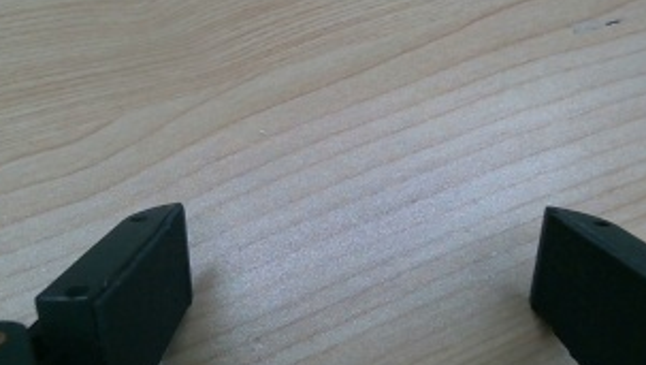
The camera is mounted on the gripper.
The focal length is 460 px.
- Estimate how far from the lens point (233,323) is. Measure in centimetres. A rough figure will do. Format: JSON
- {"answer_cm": 10}
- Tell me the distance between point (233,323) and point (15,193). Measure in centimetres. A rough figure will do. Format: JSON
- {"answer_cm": 7}
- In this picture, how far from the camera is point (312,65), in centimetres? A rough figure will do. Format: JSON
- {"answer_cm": 14}
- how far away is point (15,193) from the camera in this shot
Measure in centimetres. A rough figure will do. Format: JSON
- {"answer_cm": 12}
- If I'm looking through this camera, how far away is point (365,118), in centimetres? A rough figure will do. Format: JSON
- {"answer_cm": 13}
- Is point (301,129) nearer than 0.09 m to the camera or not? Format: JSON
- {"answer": false}
